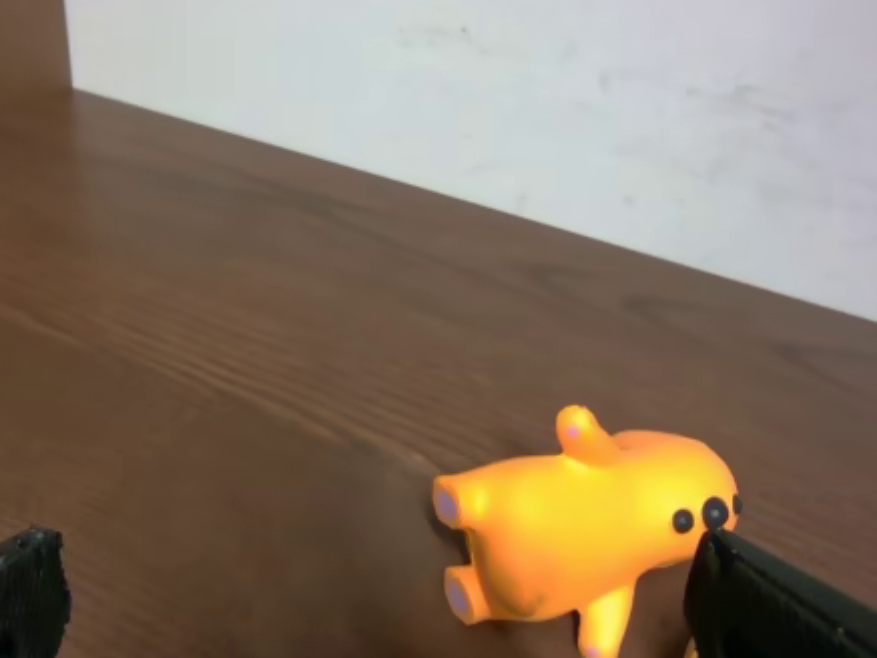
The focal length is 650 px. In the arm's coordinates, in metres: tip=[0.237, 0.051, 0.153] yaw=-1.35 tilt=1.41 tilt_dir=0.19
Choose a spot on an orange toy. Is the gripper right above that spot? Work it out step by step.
Orange toy: at (585, 516)
Where the gripper would land: below the picture
Error right in the picture ≈ 0.101 m
Error up in the picture ≈ 0.102 m
Picture right, in the arm's axes = (cos(yaw), sin(yaw)) = (cos(-1.35), sin(-1.35)) = (0.219, -0.976)
Picture up, in the arm's axes = (-sin(yaw), cos(yaw)) = (0.976, 0.219)
Move = error right · picture right + error up · picture up = 0.101 · (0.219, -0.976) + 0.102 · (0.976, 0.219) = (0.122, -0.076) m
New position = tip + move = (0.237, 0.051) + (0.122, -0.076) = (0.359, -0.025) m
Distance to move = √(0.122² + (-0.076)²) = 0.144 m
Lined up (within 0.02 m)? 0.144 ≥ 0.02, so no
